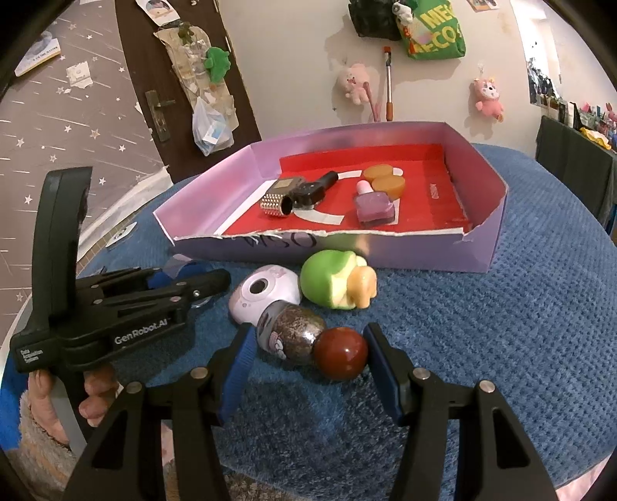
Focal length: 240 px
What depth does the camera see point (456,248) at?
129 mm
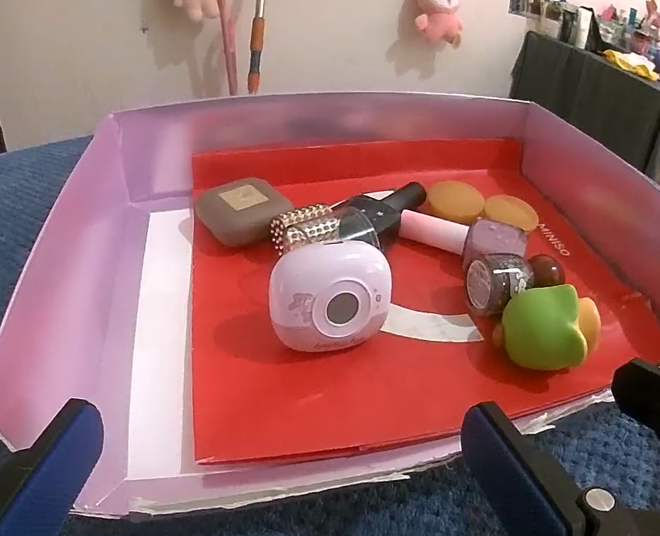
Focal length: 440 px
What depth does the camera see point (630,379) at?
112 mm
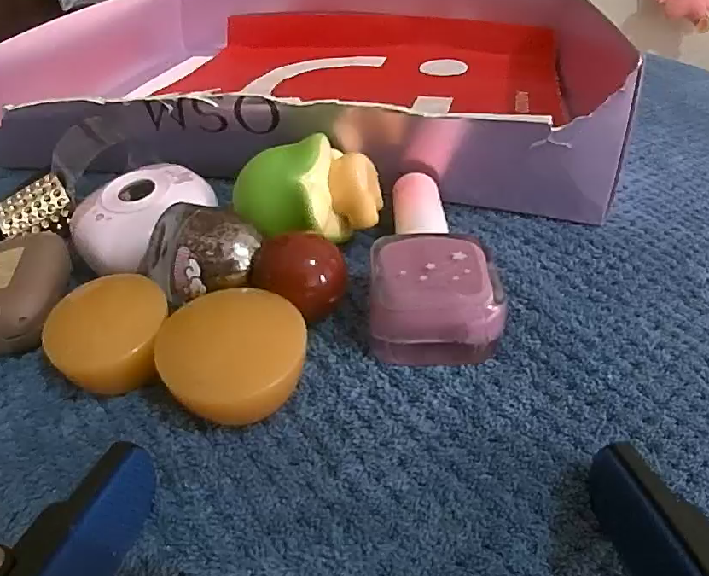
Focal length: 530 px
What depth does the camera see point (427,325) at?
134 mm
